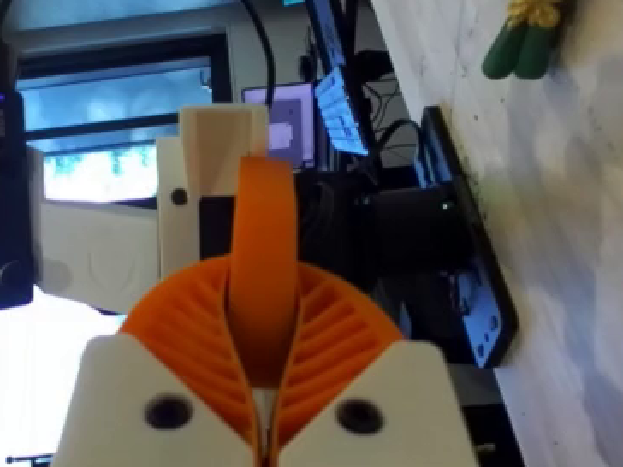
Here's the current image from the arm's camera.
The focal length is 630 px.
1. Quick one: depth of the orange strip seen at (264,247)? Measure in inches.
About 5.8 in
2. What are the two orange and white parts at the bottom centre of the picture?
Your gripper's fingers
3. closer one? pixel (161,81) / pixel (202,204)
Pixel (202,204)
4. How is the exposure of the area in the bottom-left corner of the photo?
Overexposed, washed out to white
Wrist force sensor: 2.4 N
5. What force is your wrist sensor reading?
2.4 N
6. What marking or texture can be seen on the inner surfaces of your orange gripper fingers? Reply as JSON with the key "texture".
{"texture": "parallel ridges"}
